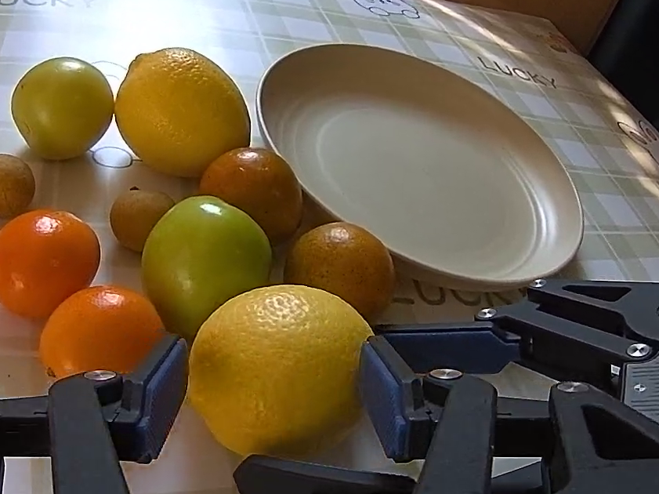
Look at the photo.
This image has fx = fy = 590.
Q: Does the yellow-green round fruit @ x=61, y=107 measure wider than 2 cm? True or false?
A: True.
Q: From the camera's view, does the cream plate @ x=510, y=183 sit to the right or to the left of the yellow-green round fruit @ x=61, y=107?
A: right
Q: In the photo, does the yellow-green round fruit @ x=61, y=107 lie right or left of the green apple?
A: left
Q: In the wrist camera image, does the big yellow lemon need to be moved right or left to be at the cream plate @ x=510, y=183?
A: right
Q: Benchmarked against the big yellow lemon, is the cream plate @ x=510, y=183 farther or closer from the viewer's standpoint?
A: farther
Q: In the wrist camera image, which vertical direction is the yellow-green round fruit @ x=61, y=107 from the green apple? Reply with down or up.
A: up
